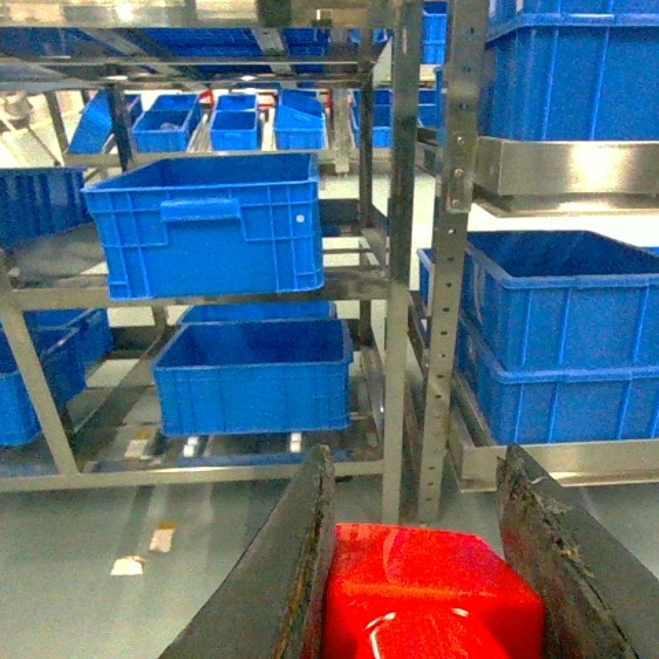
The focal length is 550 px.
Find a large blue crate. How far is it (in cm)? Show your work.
Location: (188, 225)
Edge pixels: (99, 231), (319, 221)
Span in the image = sqrt((319 - 99)^2 + (231 - 221)^2) = 220 px
Real span ≈ 30.6 cm
Depth = focal length * real span / span in the image = 550 * 30.6 / 220 = 76.5 cm
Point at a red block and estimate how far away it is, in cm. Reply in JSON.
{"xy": [418, 593], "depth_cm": 7.7}
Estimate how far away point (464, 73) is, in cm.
81.3
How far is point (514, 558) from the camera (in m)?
0.086
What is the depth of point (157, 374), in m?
1.149
